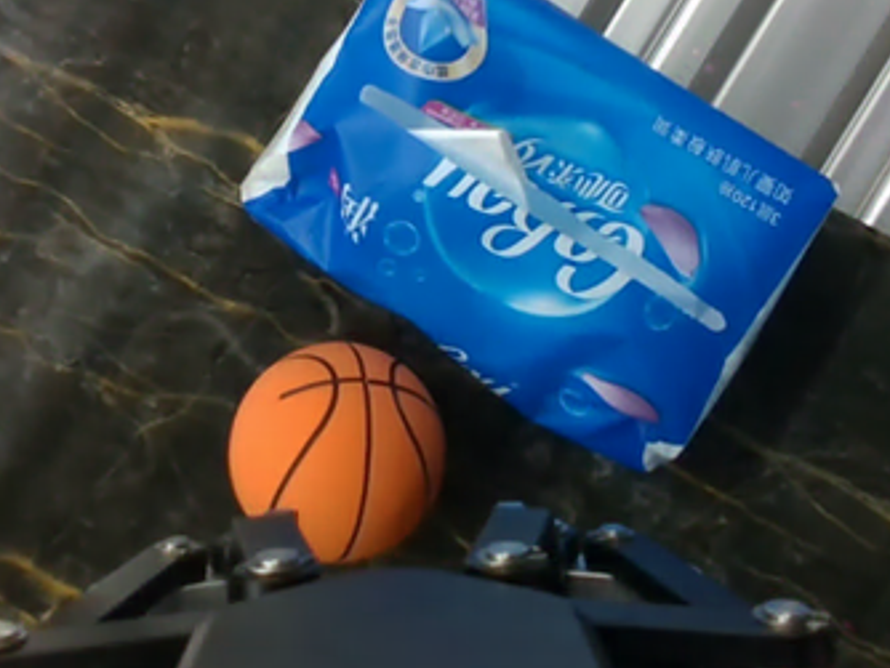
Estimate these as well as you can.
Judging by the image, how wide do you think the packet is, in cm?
9.5 cm.
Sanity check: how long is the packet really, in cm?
13.7 cm.
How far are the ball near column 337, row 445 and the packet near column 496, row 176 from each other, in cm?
8.1 cm.
